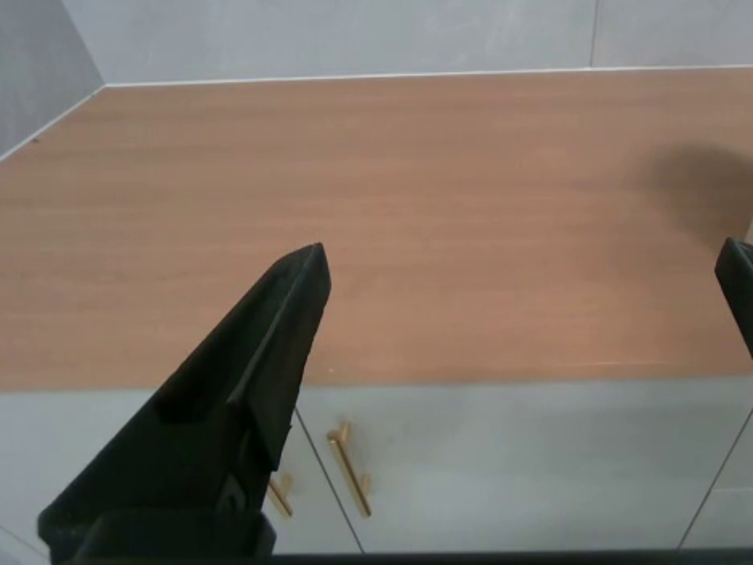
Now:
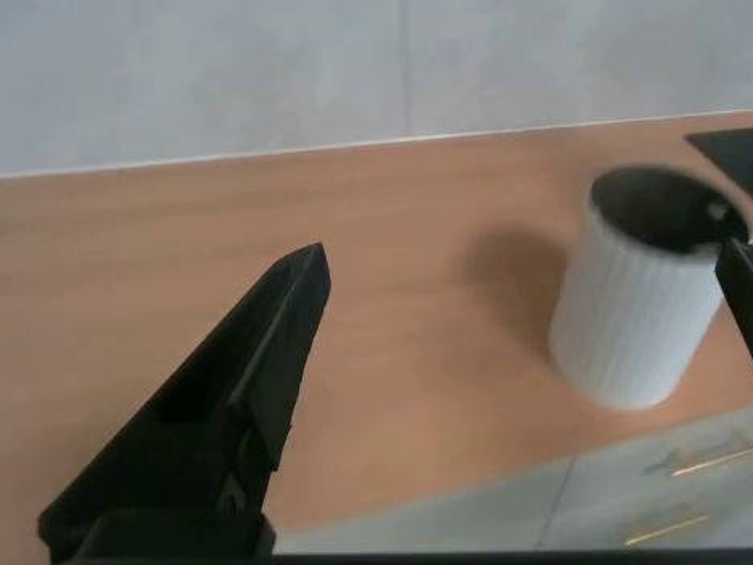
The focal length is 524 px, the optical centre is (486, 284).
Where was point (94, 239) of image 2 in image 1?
[290, 131]
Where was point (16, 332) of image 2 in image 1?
[218, 190]
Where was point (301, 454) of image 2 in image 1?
[448, 313]
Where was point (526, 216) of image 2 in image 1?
[720, 137]
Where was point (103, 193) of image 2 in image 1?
[304, 102]
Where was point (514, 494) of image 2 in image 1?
[682, 423]
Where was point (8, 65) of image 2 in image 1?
out of view
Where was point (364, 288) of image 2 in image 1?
[531, 184]
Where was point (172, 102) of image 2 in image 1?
[372, 21]
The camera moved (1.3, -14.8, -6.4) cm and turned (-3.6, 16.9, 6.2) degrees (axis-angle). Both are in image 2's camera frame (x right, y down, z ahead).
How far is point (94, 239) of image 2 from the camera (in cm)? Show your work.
Same point in image 1: (290, 131)
Lens distortion: small
Corrected for the turn = (290, 131) rotated by (3.6, -16.9, -6.2) degrees = (56, 98)
Disparity in y = 98 - 239 = -141 px
Pixels from centre = 98 - 284 = -186 px
Depth = (focal length * move down - pixels from centre * move ahead) / disparity = (524 * (-14.8) - (-186) * (-6.4)) / (-141) = (-7755.2 - 1190.4) / (-141) = -8945.6 / (-141) = 63.4 cm
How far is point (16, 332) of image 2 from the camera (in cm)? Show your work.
Same point in image 1: (218, 190)
Lens distortion: too large to triangulate
Depth: about 53.4 cm
